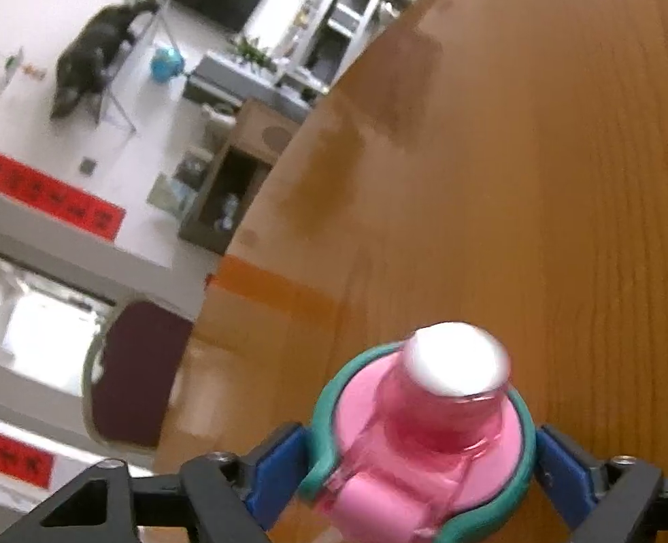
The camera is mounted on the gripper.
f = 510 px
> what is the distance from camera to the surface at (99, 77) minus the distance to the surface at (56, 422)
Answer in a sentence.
The depth of the surface at (99, 77) exceeds that of the surface at (56, 422) by 1.4 feet.
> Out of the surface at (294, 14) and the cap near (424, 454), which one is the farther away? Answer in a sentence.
Of the surface at (294, 14) and the cap near (424, 454), the camera is farther from the surface at (294, 14).
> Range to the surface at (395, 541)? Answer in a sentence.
In this image, the depth of the surface at (395, 541) is roughly 0.3 feet.
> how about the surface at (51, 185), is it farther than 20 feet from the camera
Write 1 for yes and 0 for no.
0
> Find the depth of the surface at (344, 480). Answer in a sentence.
Seen from the camera, the surface at (344, 480) lies at a depth of 0.4 feet.
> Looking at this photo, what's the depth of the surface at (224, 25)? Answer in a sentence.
The surface at (224, 25) appears at a camera distance of 12.7 feet.
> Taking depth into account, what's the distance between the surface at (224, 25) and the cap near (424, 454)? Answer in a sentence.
The actual distance between the surface at (224, 25) and the cap near (424, 454) is close to 14.6 feet.
